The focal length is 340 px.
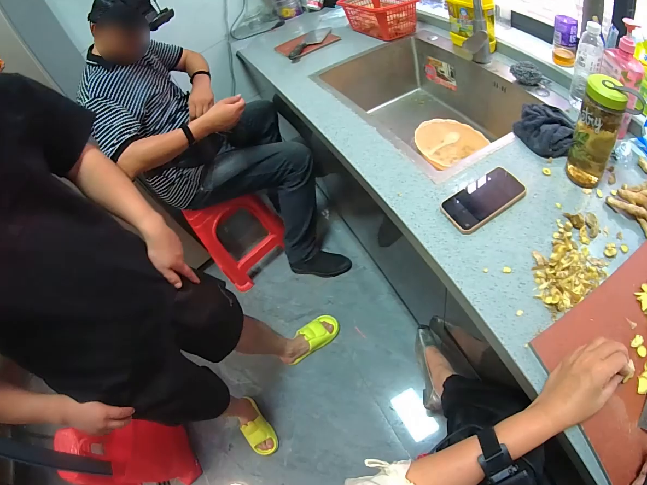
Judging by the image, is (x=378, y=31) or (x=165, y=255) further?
(x=378, y=31)

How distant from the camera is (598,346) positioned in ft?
0.915

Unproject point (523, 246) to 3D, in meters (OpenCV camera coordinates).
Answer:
(0.301, 0.003, 0.443)

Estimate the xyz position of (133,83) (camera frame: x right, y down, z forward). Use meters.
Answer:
(-0.603, -0.504, 0.846)

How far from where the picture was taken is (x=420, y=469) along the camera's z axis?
0.302m

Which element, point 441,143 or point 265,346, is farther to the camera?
point 265,346

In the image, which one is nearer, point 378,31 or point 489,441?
point 489,441

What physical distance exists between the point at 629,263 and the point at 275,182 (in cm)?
107.9

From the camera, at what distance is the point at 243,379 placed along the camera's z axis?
1.294m

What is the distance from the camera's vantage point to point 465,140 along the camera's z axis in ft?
2.757

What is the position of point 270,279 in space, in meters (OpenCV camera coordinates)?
(-0.240, 0.164, 1.505)

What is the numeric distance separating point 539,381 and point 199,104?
1124 millimetres

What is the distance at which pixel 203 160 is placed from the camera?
3.432 ft

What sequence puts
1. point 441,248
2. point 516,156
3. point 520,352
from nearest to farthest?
point 520,352
point 441,248
point 516,156

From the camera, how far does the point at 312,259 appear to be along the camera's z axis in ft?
4.608

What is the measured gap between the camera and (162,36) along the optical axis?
1.295m

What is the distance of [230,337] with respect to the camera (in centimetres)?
85.0

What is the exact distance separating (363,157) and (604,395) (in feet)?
1.884

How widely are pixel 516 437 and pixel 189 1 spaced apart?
191.2 cm

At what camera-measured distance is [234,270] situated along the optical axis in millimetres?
1457

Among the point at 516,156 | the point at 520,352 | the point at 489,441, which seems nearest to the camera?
the point at 489,441

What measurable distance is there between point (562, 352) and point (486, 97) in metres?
0.734

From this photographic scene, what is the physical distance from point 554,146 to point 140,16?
1093 millimetres
